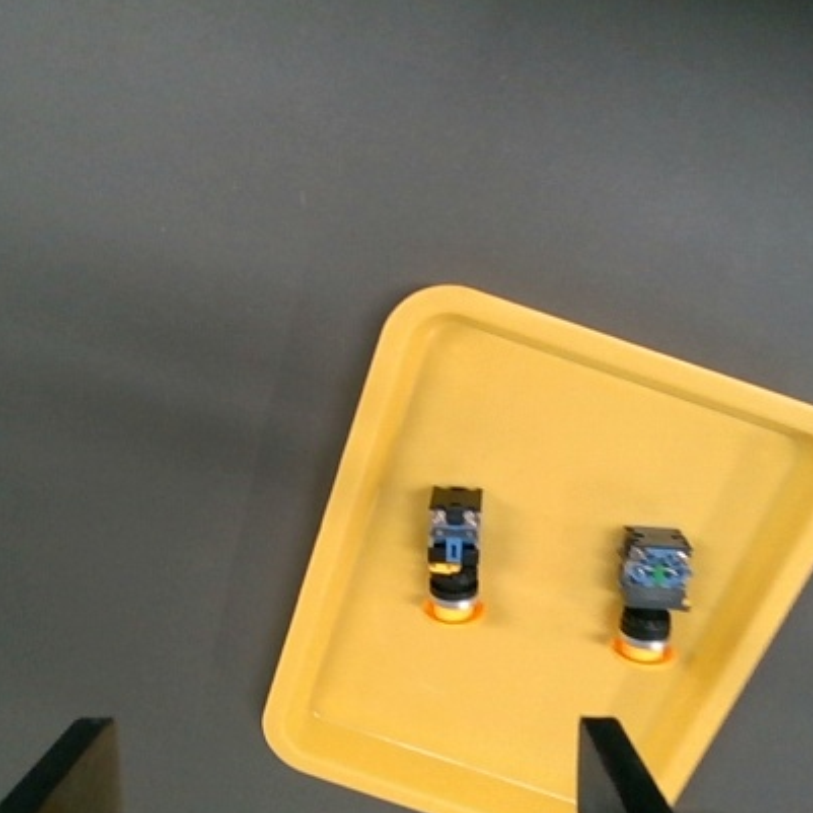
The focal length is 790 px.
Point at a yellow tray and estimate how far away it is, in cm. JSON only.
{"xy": [588, 434], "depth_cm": 45.1}
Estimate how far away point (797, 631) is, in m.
0.48
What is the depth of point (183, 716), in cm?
55.6
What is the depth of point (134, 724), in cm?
56.3
